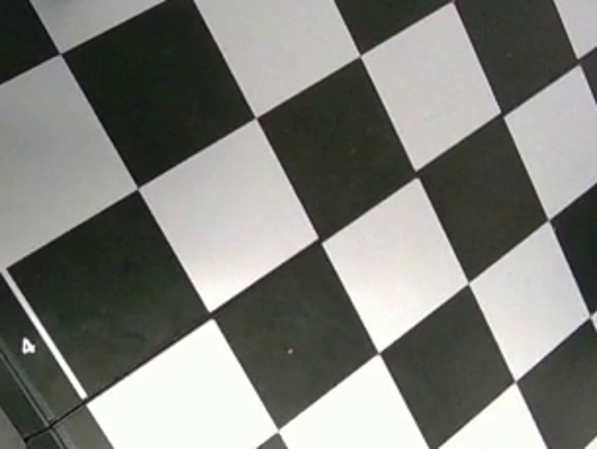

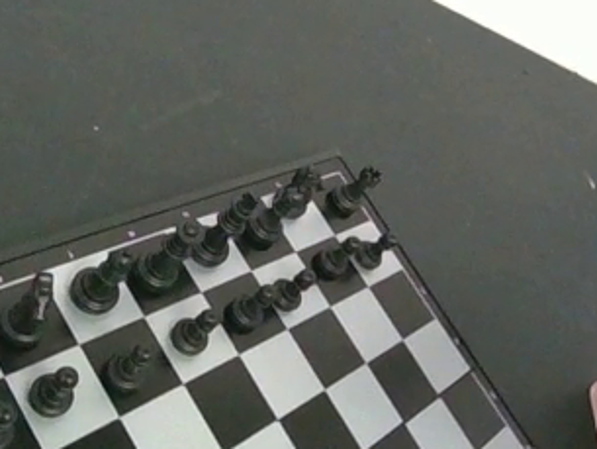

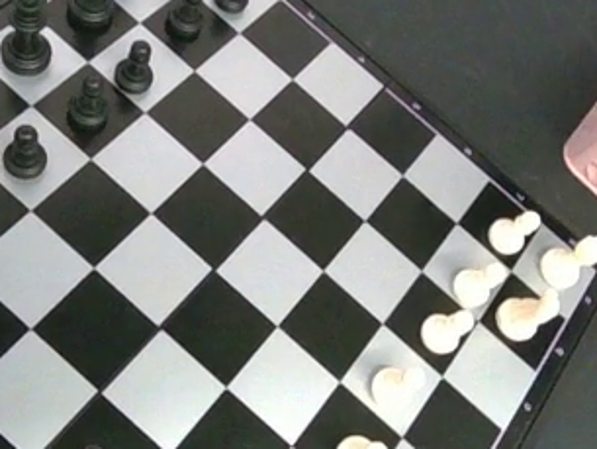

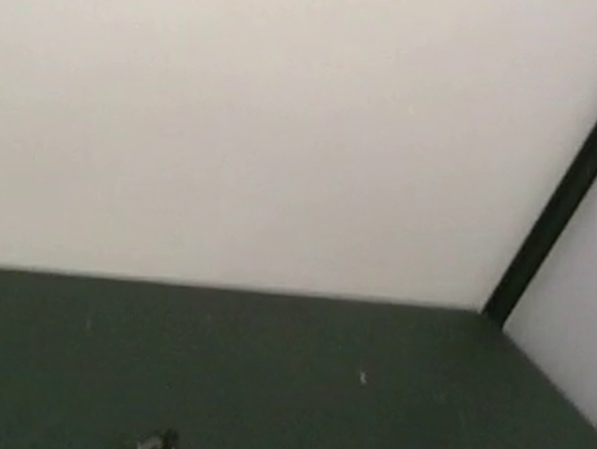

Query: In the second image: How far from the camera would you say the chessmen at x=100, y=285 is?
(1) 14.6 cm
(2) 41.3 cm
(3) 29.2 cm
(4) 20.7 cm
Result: 3
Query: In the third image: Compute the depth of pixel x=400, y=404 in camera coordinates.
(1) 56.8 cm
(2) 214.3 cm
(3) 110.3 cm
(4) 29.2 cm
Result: 4
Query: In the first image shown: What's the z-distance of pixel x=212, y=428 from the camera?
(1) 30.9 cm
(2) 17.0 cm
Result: 2
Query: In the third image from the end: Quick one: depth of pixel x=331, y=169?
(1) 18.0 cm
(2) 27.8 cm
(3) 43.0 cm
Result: 3
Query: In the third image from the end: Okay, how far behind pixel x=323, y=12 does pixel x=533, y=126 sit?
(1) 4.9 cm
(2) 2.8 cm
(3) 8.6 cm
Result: 3
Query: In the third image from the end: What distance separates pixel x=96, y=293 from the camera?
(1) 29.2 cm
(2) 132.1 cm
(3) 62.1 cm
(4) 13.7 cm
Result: 1
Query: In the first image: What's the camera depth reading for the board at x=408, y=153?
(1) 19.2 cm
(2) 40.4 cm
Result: 1
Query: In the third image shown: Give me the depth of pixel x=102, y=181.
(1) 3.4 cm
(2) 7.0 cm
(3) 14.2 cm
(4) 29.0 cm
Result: 4
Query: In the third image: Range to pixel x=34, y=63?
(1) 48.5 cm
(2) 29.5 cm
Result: 2
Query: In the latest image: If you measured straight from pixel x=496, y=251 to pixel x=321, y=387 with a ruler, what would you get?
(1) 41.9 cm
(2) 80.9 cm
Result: 1
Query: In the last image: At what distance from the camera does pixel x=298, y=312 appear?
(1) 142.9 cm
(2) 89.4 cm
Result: 2
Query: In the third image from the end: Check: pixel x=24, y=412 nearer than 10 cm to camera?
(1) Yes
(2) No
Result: 2
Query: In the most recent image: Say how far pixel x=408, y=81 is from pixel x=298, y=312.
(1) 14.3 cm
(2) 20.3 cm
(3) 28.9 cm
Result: 3
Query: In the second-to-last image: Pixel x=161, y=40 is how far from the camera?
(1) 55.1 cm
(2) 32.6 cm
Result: 2
